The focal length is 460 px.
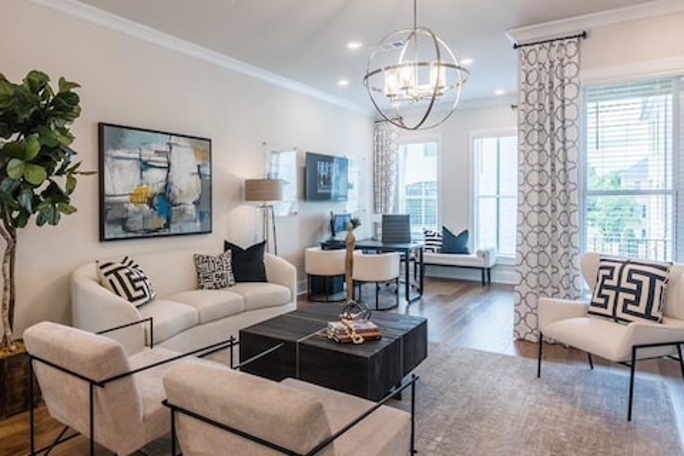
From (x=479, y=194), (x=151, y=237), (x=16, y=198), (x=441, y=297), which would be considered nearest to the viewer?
(x=16, y=198)

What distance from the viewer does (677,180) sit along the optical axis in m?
4.27

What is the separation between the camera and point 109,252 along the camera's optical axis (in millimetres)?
4035

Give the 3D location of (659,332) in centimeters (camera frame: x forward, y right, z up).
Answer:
(319, 206, -68)

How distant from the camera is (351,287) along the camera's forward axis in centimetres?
322

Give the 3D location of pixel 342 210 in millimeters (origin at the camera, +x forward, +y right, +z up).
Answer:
(7637, -8, 296)

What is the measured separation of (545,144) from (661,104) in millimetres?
966

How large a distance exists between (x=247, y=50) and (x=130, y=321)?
3.19m

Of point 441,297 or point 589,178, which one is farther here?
point 441,297

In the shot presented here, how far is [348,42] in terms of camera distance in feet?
15.9

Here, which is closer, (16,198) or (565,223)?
(16,198)

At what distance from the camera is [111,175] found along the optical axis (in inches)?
157

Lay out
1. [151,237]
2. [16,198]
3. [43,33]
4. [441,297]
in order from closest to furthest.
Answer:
[16,198], [43,33], [151,237], [441,297]

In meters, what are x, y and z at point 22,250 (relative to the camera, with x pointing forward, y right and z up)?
(3.36, -2.47, -0.17)

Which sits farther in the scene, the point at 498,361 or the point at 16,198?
the point at 498,361

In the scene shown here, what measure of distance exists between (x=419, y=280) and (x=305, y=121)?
2812 mm

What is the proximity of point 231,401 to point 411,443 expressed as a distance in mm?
996

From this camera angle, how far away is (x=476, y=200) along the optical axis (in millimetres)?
7964

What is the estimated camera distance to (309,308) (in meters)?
3.78

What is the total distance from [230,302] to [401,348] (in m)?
1.80

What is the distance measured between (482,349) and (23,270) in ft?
12.9

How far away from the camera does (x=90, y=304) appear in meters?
3.32

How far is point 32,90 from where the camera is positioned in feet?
9.03
